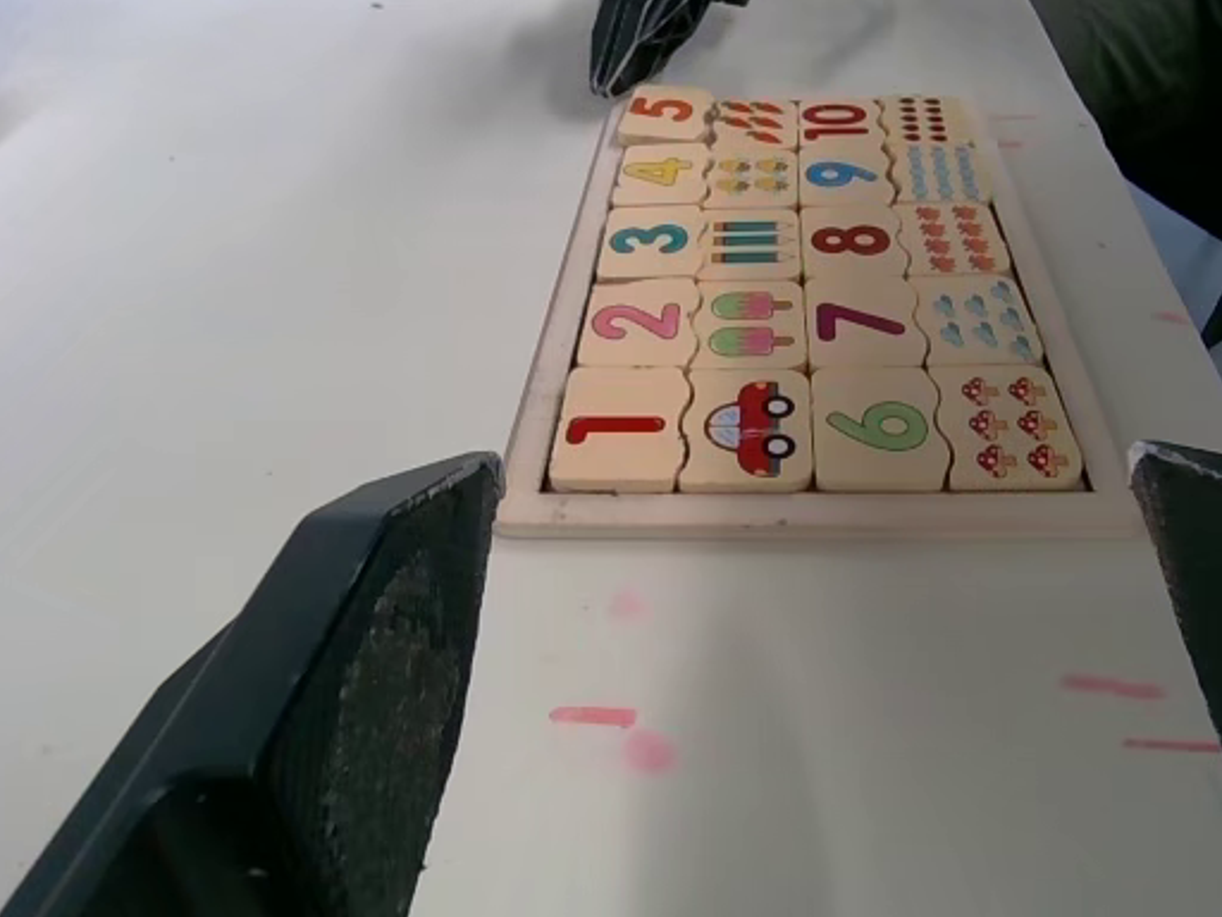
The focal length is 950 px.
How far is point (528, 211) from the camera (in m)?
0.29
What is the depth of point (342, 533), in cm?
7.2
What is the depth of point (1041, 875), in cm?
14.1
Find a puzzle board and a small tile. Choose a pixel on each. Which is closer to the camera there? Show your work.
Puzzle board: at (807, 333), depth ≈ 23.4 cm
Small tile: at (748, 416), depth ≈ 21.3 cm
Compare the depths: 21.3 < 23.4
Closer: small tile
